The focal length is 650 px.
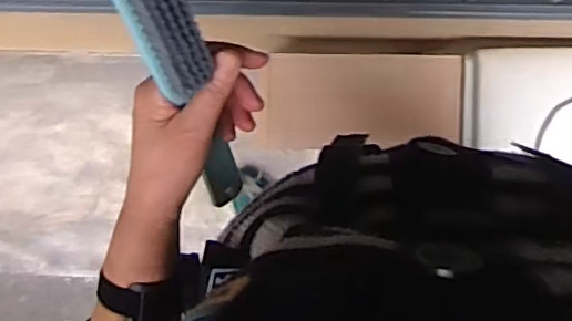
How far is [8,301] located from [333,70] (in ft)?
3.540

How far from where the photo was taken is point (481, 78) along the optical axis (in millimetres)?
1108

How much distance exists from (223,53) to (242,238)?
14.6 cm

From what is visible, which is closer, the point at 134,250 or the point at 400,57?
the point at 134,250

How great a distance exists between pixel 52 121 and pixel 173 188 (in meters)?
1.128

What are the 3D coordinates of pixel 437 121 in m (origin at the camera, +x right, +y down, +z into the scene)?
(0.244, -0.067, 1.131)

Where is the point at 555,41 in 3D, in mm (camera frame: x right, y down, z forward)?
(435, -199, 1154)

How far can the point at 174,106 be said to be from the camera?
1.361 ft

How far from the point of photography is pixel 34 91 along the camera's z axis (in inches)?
55.49

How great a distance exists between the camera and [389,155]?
0.511 m

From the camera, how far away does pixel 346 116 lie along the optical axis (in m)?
1.147

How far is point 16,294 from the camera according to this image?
1626 mm

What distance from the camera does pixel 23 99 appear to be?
4.563ft

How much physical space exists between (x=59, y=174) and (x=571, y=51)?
1068 mm

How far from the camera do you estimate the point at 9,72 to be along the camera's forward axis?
4.637ft

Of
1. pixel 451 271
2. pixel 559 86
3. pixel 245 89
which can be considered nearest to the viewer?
pixel 451 271

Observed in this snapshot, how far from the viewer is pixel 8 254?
140.1 cm

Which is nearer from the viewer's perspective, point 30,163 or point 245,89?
point 245,89

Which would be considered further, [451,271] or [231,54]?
[231,54]

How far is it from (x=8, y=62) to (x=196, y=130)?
117.3 centimetres

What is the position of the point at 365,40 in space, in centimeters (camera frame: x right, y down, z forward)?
(13.8, -21.9, 120.4)

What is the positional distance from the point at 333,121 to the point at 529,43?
1.157 feet

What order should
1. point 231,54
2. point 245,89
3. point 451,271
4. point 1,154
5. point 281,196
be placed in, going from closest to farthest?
point 451,271 → point 231,54 → point 245,89 → point 281,196 → point 1,154
